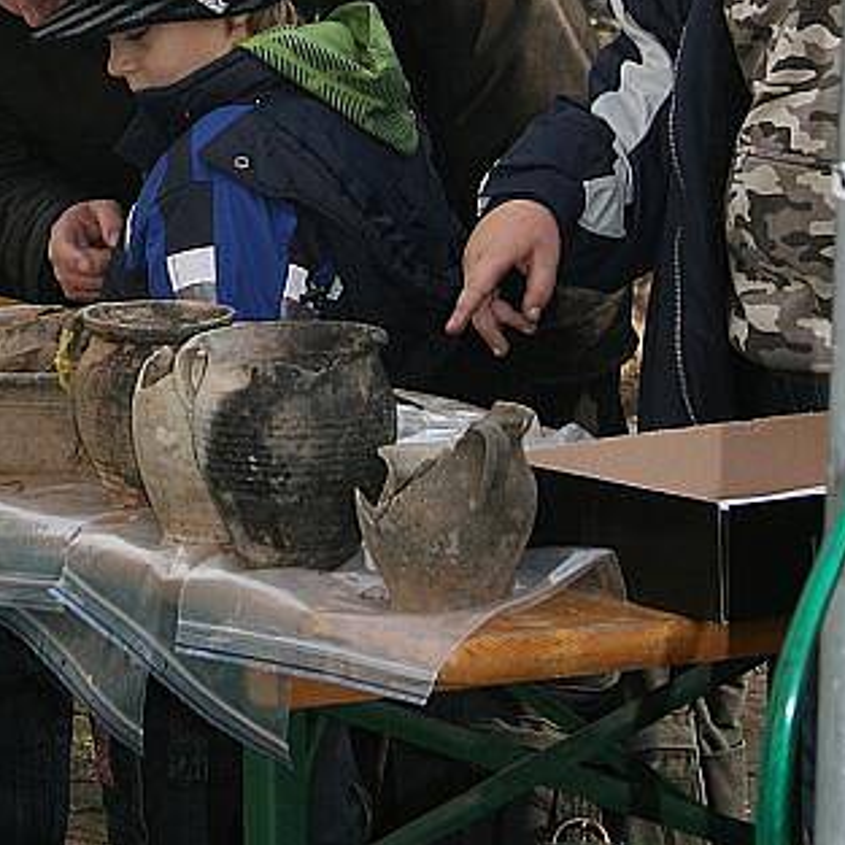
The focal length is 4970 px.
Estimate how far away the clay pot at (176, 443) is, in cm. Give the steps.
Edges: (164, 346), (192, 547)
True span ≈ 13.3 cm
Span in the image = √((192 − 164)² + (547 − 346)²) = 203 px
Depth = focal length × true span ÷ span in the image = 4970 × 13.3 ÷ 203 = 325.6 cm
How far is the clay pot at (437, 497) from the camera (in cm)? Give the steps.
Edges: (481, 413), (481, 609)
True span ≈ 12.0 cm
Span in the image = 609 − 413 = 196 px
Depth = focal length × true span ÷ span in the image = 4970 × 12.0 ÷ 196 = 304.3 cm
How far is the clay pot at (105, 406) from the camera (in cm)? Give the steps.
Edges: (194, 302), (105, 485)
True span ≈ 14.0 cm
Span in the image = √((194 − 105)² + (485 − 302)²) = 203 px
Depth = focal length × true span ÷ span in the image = 4970 × 14.0 ÷ 203 = 342.8 cm
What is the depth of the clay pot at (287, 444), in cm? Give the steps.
Edges: (296, 319), (296, 569)
True span ≈ 16.0 cm
Span in the image = 569 − 319 = 250 px
Depth = focal length × true span ÷ span in the image = 4970 × 16.0 ÷ 250 = 318.1 cm
